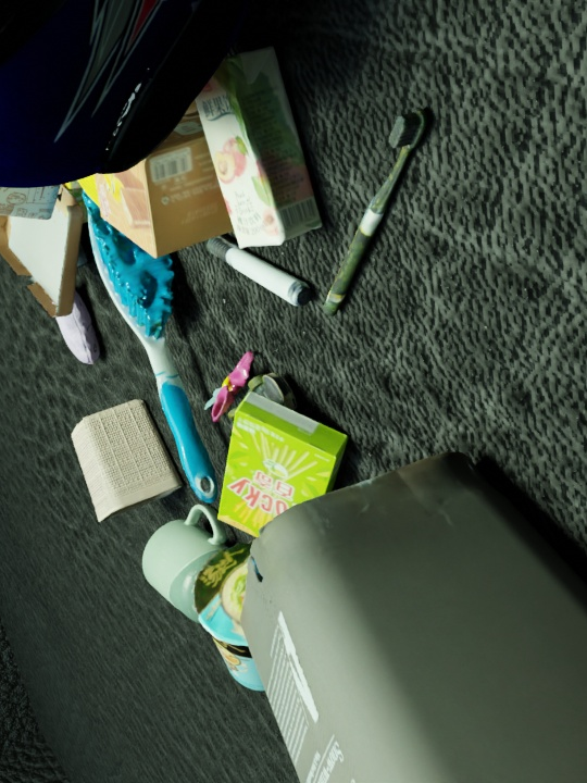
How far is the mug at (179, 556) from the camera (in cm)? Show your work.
Edge pixels: (204, 504), (168, 602)
Physical size across the view ≈ 10.9 cm
Apparent size = √((204 − 168)² + (602 − 504)²) = 104 px
Focal length ≈ 1000 px
Depth = focal length × physical size / apparent size = 1000 × 10.9 / 104 = 104.8 cm
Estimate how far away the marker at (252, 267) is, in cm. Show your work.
Edge pixels: (205, 242), (310, 300)
Physical size across the view ≈ 9.0 cm
Apparent size = √((310 − 205)² + (300 − 242)²) = 120 px
Depth = focal length × physical size / apparent size = 1000 × 9.0 / 120 = 75.0 cm
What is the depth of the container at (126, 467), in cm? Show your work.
Edge pixels: (102, 410), (139, 502)
Physical size across the view ≈ 11.3 cm
Apparent size = √((139 − 102)² + (502 − 410)²) = 99 px
Depth = focal length × physical size / apparent size = 1000 × 11.3 / 99 = 114.1 cm
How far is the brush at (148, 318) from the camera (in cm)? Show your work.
Edge pixels: (81, 190), (213, 503)
Physical size across the view ≈ 31.5 cm
Apparent size = √((213 − 81)² + (503 − 190)²) = 340 px
Depth = focal length × physical size / apparent size = 1000 × 31.5 / 340 = 92.6 cm
